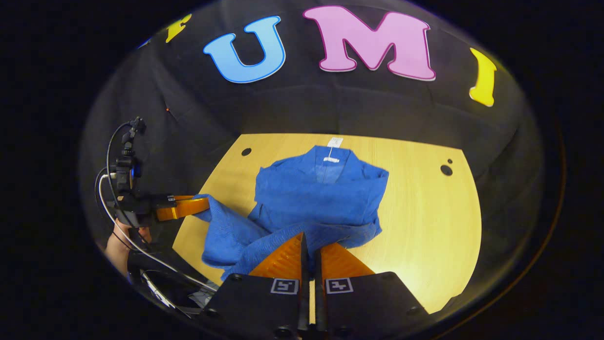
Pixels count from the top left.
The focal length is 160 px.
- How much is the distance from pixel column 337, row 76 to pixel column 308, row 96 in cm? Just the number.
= 14.7
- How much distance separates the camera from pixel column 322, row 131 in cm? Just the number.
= 68.3
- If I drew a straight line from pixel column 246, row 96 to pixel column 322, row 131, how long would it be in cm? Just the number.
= 38.9
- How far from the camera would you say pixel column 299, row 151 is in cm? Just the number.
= 64.8
